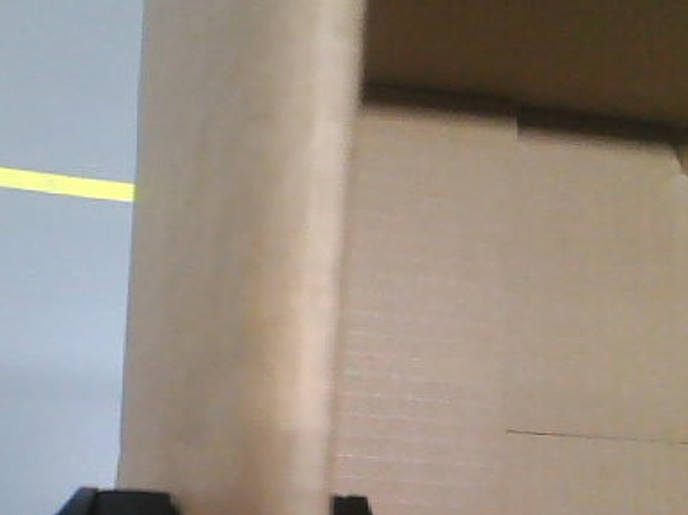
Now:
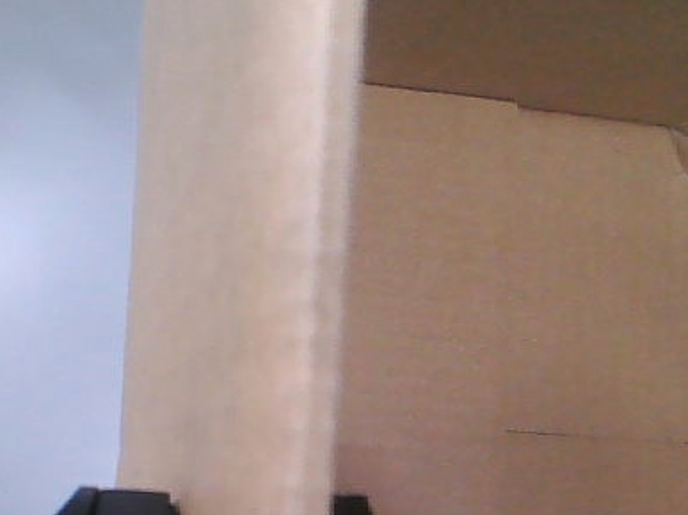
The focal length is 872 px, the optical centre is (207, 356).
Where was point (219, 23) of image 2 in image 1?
[217, 34]
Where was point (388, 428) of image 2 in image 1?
[386, 430]
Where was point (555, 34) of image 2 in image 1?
[552, 38]
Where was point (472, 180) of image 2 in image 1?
[469, 183]
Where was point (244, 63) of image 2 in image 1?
[241, 73]
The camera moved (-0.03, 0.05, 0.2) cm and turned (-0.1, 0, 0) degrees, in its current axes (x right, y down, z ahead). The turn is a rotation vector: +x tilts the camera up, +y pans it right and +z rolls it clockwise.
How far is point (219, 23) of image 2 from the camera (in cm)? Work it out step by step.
Same point in image 1: (217, 34)
Lens distortion: small
With the camera's turn undone = (217, 34) rotated by (0.1, 0, 0) degrees = (217, 32)
Disparity in y = 32 - 23 = 9 px, too small to triangulate
Depth by eye: about 11.7 cm
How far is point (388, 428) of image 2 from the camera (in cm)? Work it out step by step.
Same point in image 1: (386, 430)
Lens distortion: small
With the camera's turn undone = (386, 430) rotated by (0.1, 0, 0) degrees = (386, 428)
Disparity in x = 386 - 388 = -2 px, too small to triangulate
Depth by eye: about 32.9 cm
